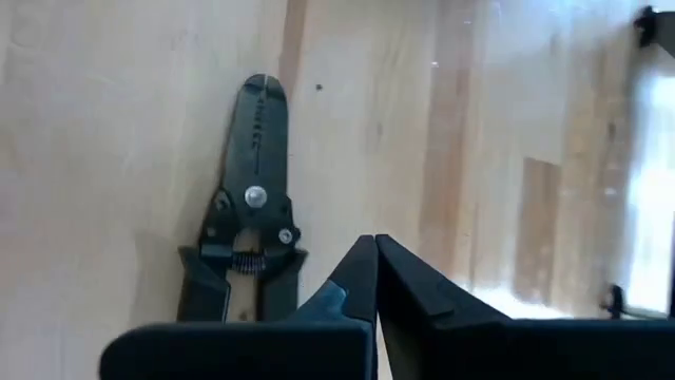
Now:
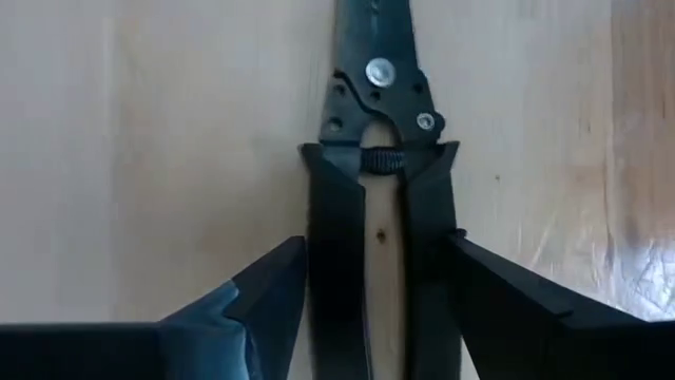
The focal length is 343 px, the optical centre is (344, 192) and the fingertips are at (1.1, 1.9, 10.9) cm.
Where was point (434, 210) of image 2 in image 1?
[285, 302]
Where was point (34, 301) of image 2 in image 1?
out of view
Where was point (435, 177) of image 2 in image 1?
[286, 280]
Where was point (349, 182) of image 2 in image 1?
[220, 280]
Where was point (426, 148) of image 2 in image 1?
[283, 254]
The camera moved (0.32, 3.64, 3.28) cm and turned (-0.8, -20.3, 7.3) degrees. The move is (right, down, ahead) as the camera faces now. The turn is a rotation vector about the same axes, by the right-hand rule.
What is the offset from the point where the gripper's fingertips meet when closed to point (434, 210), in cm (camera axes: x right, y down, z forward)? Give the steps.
Match in image 1: (285, 302)
Lens distortion: small
Corrected for the turn = (285, 302) rotated by (0.8, 20.3, -7.3) degrees = (422, 297)
Disparity in y = 297 − 210 = 87 px
Pixels from centre = 297 − 192 = 105 px
Depth = (focal length × move down − pixels from centre × move ahead) ÷ disparity = (343 × 3.64 − 105 × 3.28) ÷ 87 = (1248.52 − 344.4) ÷ 87 = 904.12 ÷ 87 = 10.4 cm
Right of the camera = (x − centre x) × depth ÷ focal length = (434 − 344) × 10.4 ÷ 343 = 2.7 cm
Down from the camera = (y − centre y) × depth ÷ focal length = (210 − 192) × 10.4 ÷ 343 = 0.5 cm
From the fingertips = (right, down, depth) − fingertips = (2.7, 0.5, 10.4) − (1.1, 1.9, 10.9) = (1.6, -1.4, -0.5) cm
Is that point where the fingertips would close? maybe
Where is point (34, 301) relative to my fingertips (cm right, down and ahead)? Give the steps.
Match in image 1: out of view, so can't triangulate
Estimated depth ≈ 10.1 cm
Right of the camera = (x − centre x) × depth ÷ focal length = (34 − 344) × 10.1 ÷ 343 = -9.1 cm
Down from the camera = (y − centre y) × depth ÷ focal length = (301 − 192) × 10.1 ÷ 343 = 3.2 cm
From the fingertips = (right, down, depth) − fingertips = (-9.1, 3.2, 10.1) − (1.1, 1.9, 10.9) = (-10.2, 1.3, -0.8) cm
Is that point where the fingertips would close? no
